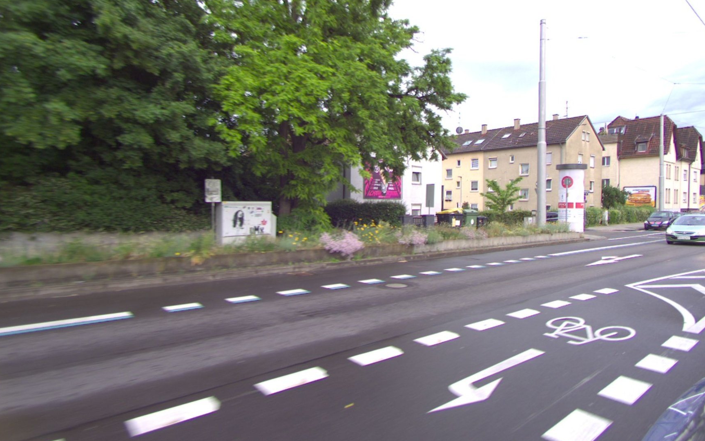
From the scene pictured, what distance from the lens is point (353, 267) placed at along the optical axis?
36.2ft

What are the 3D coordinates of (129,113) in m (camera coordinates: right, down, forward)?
(-5.69, -2.63, 10.31)

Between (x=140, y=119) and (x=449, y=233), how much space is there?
10797mm

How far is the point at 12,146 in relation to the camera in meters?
10.8

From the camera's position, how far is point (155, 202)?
41.4 ft

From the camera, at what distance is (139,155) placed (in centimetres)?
1194

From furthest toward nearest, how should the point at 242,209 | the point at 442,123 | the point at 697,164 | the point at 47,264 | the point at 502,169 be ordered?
the point at 697,164 → the point at 502,169 → the point at 442,123 → the point at 242,209 → the point at 47,264

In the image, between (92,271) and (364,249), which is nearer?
(92,271)

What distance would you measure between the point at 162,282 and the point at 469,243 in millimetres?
11119

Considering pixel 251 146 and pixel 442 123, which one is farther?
pixel 442 123

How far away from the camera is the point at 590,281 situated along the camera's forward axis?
869cm

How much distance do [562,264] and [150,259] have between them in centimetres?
1076

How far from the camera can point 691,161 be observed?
193ft

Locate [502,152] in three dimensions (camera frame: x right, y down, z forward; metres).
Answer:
(17.46, -7.60, 46.73)

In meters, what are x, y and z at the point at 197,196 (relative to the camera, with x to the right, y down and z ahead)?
(-5.33, -0.79, 13.98)

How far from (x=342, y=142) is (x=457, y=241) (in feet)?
18.1

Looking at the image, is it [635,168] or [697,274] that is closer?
[697,274]

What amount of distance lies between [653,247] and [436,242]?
10.4 meters

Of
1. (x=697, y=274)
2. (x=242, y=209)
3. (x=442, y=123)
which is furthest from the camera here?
(x=442, y=123)

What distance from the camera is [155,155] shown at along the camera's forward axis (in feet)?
38.6

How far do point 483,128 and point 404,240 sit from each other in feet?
144

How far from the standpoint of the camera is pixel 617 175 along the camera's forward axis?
55833mm

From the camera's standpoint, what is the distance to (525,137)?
45565 millimetres
